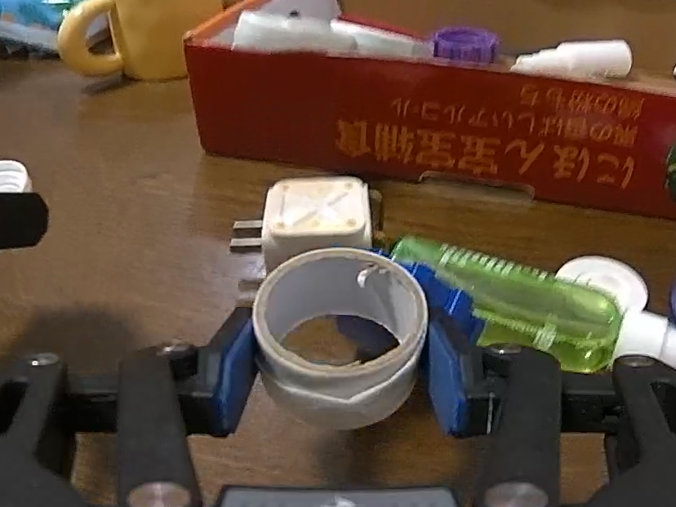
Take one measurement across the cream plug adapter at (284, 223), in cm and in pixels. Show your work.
Physical span ≈ 6.1 cm
Endpoints: (235, 235), (370, 203)
Span in pixels = √((370 − 235)² + (235 − 203)²) = 139 px
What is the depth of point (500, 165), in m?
0.295
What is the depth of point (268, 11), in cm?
40.1
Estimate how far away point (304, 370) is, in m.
0.116
